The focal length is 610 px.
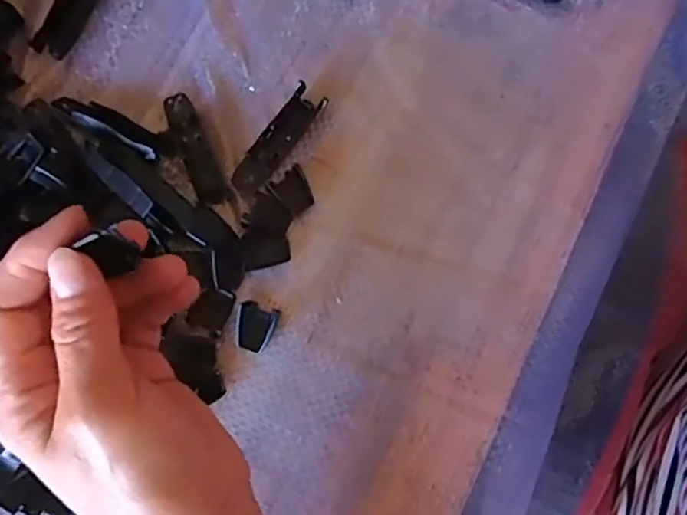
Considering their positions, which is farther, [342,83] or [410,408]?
[342,83]

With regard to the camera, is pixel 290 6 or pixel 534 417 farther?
pixel 290 6

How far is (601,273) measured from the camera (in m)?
0.32

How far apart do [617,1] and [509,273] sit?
0.17 meters

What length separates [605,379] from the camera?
1.217 feet

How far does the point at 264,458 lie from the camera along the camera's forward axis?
11.27 inches

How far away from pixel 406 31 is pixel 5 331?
251mm

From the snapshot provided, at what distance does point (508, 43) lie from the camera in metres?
0.34

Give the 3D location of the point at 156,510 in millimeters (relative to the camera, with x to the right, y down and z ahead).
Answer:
(-59, 79, 191)

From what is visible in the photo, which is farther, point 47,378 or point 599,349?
point 599,349

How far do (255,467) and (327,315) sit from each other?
0.259 feet

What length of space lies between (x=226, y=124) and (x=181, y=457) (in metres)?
0.18

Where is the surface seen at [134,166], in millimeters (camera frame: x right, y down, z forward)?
(-104, -45, 302)

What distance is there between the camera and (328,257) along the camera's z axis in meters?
0.31

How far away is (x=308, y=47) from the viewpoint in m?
0.34

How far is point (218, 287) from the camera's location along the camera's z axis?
0.30 m

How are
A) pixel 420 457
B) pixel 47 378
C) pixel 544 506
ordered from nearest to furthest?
pixel 47 378
pixel 420 457
pixel 544 506

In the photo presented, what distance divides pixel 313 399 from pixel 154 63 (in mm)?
199

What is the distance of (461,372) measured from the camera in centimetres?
29.7

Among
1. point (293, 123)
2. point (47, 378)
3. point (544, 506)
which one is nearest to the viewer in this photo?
point (47, 378)

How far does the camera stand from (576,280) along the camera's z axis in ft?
1.02

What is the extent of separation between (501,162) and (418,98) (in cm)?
5.6

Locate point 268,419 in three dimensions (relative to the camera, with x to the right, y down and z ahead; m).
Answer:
(-0.036, 0.078, 0.291)
